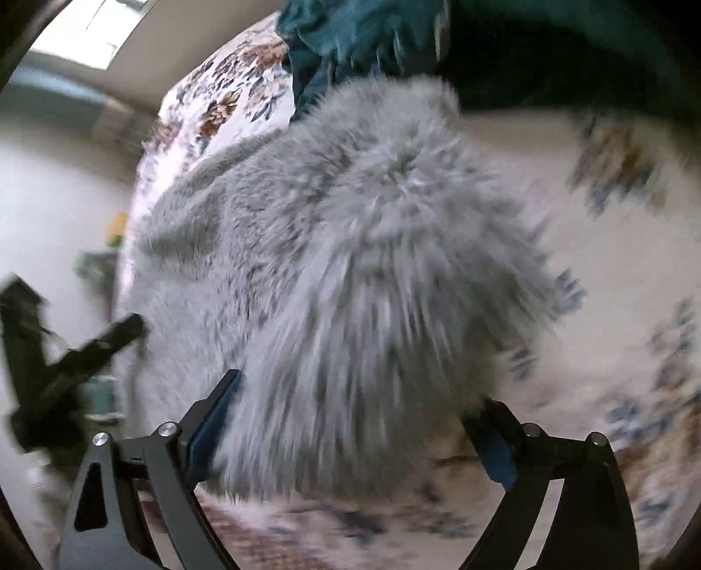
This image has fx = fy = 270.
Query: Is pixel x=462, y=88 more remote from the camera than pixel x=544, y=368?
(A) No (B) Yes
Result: (B) Yes
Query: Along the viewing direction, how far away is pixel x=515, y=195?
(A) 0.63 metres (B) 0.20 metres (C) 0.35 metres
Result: (B) 0.20 metres
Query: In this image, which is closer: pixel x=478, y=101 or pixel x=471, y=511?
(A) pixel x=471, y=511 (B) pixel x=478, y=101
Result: (A) pixel x=471, y=511
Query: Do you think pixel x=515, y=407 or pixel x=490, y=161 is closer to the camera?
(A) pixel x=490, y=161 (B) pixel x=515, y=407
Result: (B) pixel x=515, y=407
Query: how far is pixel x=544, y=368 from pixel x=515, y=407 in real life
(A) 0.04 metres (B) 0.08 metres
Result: (A) 0.04 metres
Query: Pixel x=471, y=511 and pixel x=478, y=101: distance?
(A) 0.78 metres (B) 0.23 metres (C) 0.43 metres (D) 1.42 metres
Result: (C) 0.43 metres
